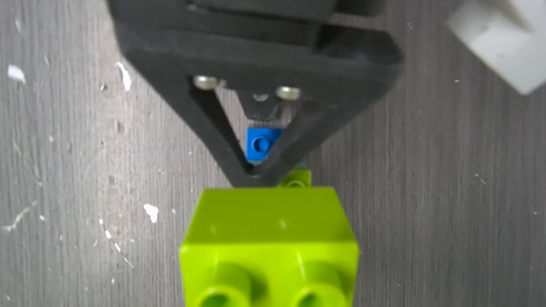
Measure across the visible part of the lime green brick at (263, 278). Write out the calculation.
True size ≈ 3.6 cm
Opposite edges: (182, 278), (356, 278)
Size in pixels = 356 − 182 = 174 px
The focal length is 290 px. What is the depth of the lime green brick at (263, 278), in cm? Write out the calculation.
Distance = focal length × true size ÷ size in pixels = 290 × 3.6 ÷ 174 = 6.0 cm
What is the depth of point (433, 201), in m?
0.17
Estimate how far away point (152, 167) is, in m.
0.17
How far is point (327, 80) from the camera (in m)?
0.07
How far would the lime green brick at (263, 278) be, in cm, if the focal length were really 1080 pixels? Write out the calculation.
Distance = focal length × true size ÷ size in pixels = 1080 × 3.6 ÷ 174 = 22.3 cm
